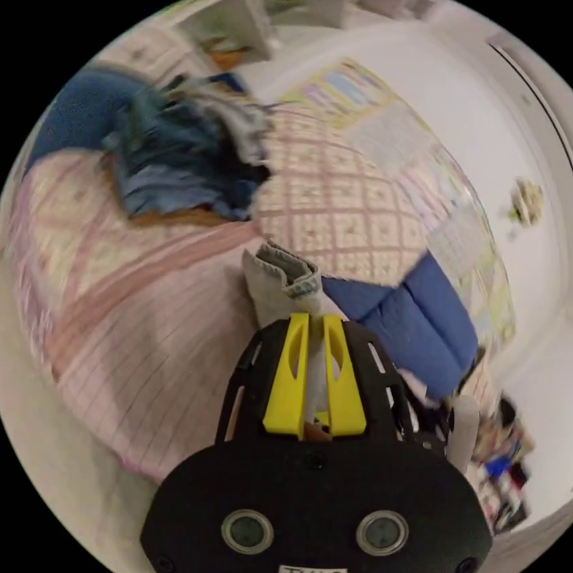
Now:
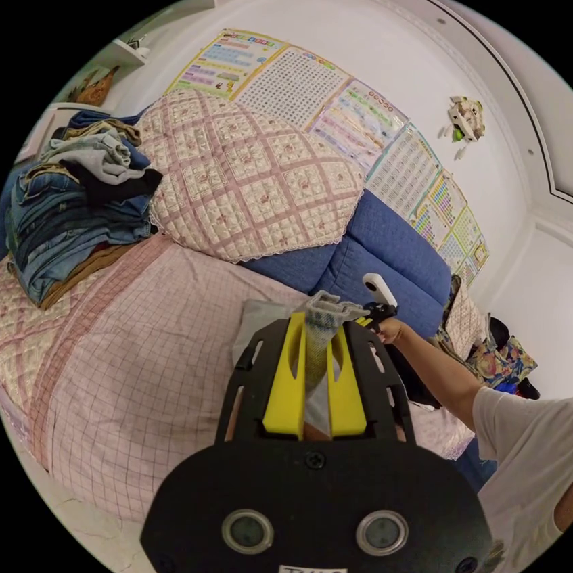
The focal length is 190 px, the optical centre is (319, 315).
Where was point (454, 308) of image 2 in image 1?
[472, 377]
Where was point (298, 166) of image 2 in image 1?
[382, 212]
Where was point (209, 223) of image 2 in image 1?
[298, 232]
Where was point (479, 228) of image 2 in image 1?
[512, 308]
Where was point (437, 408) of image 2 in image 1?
hidden
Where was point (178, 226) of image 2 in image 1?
[270, 223]
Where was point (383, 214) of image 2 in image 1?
[436, 275]
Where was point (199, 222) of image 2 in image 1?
[291, 228]
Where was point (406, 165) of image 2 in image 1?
[463, 235]
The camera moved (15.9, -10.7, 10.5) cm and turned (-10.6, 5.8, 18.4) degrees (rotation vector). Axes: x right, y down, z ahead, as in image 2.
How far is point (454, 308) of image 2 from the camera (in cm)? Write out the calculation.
Match in image 1: (472, 377)
Lens distortion: too large to triangulate
Estimated depth ~ 191.0 cm
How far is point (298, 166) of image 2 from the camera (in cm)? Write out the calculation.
Match in image 1: (382, 212)
Lens distortion: too large to triangulate
Estimated depth ~ 82.8 cm
